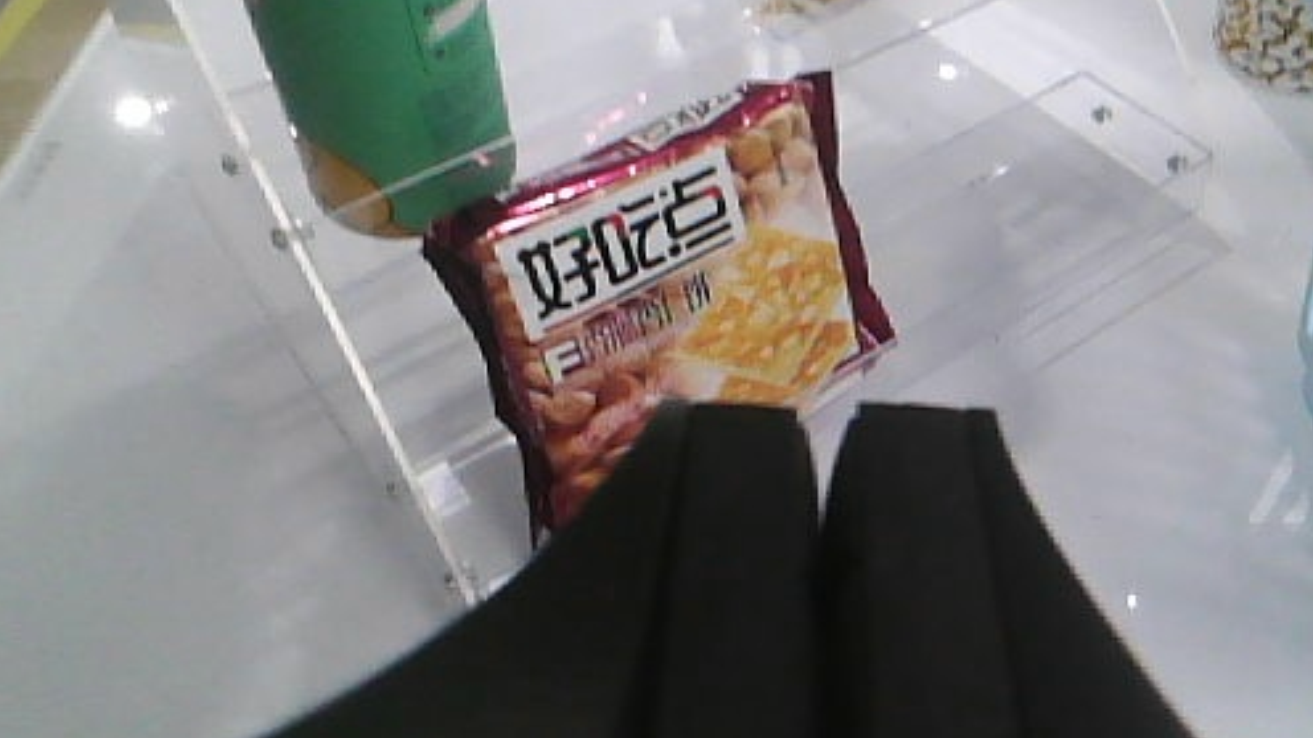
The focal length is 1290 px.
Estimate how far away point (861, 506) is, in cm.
9.6
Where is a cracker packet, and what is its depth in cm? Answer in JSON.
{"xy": [681, 263], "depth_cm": 41.4}
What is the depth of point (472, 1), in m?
0.381
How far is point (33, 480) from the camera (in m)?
0.468
